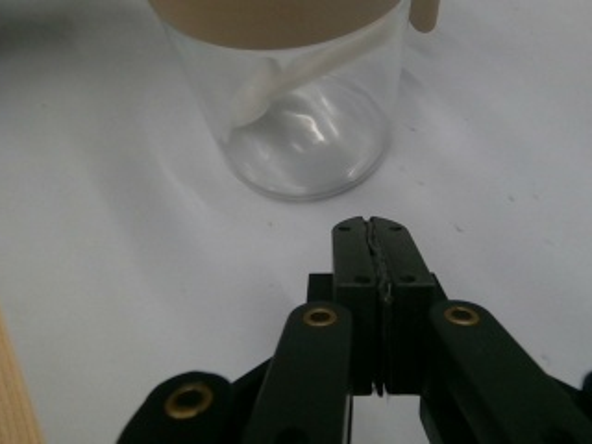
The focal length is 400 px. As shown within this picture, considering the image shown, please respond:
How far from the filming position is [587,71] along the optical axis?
0.187m

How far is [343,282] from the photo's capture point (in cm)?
7.7

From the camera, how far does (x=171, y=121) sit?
19.7 cm

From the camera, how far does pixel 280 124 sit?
0.189m

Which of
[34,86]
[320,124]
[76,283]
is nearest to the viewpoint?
[76,283]

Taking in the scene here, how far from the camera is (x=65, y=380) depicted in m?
0.144

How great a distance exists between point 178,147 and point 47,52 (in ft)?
0.348

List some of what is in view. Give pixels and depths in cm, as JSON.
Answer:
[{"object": "jar", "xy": [311, 121], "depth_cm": 18.9}]

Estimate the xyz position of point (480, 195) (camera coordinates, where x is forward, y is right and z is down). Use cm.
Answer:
(16.1, 7.7, -1.1)

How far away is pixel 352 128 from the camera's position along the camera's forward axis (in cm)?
18.4

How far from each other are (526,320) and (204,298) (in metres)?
0.117

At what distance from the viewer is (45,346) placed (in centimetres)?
15.1

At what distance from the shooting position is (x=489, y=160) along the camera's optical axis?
0.169 metres

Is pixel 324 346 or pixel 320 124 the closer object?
pixel 324 346

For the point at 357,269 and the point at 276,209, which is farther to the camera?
the point at 276,209

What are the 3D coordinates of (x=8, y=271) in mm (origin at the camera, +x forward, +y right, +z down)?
(167, -112, 19)

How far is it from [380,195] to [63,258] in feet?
0.424

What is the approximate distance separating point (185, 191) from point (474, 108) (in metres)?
0.137
